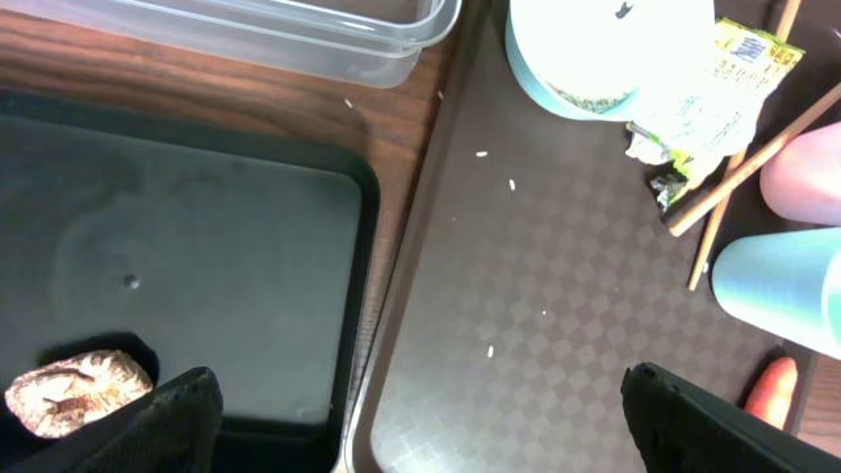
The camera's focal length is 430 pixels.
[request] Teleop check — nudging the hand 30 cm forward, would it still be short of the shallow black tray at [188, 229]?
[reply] No
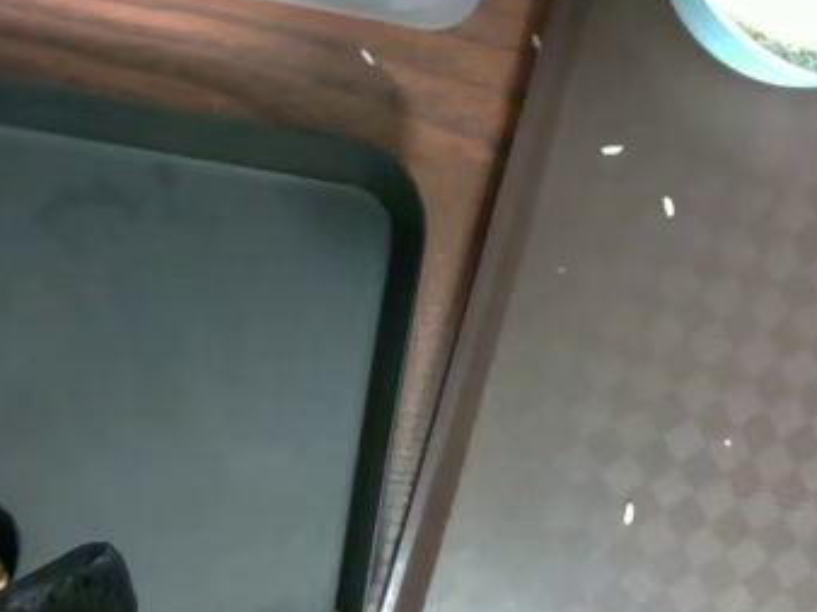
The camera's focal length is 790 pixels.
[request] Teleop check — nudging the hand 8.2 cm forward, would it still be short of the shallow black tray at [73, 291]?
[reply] Yes
